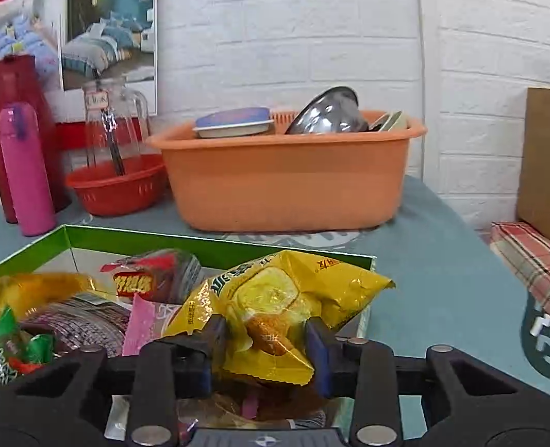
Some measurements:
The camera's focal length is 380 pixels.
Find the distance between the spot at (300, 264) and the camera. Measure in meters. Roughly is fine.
About 0.14 meters from the camera.
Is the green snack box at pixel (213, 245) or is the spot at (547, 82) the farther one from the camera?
The spot at (547, 82).
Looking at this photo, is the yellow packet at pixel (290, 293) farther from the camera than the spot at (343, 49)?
no
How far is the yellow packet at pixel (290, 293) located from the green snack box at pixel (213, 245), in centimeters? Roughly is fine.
Around 14 centimeters, point to point.
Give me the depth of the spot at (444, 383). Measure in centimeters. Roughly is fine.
Approximately 7 centimeters.
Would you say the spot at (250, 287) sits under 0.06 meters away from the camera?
no
